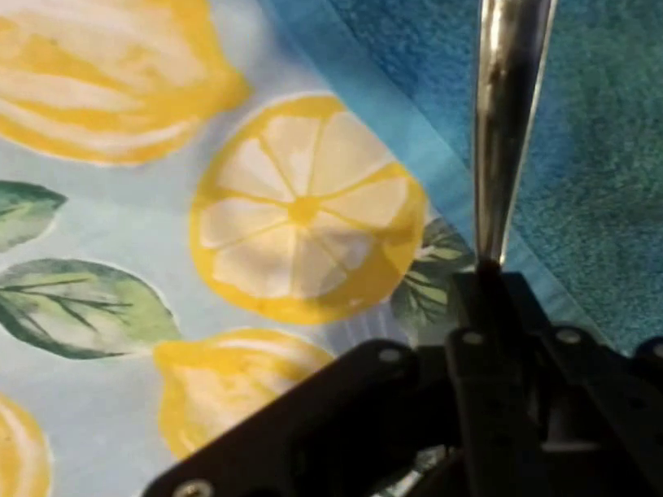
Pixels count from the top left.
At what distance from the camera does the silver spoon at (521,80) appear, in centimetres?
~13.0cm.

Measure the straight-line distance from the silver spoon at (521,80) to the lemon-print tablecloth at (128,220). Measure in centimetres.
~12.4cm.

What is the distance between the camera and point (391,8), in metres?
~0.166m.

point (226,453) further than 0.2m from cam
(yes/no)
No.

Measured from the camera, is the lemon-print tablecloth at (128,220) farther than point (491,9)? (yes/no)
Yes.

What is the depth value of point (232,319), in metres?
~0.205m.

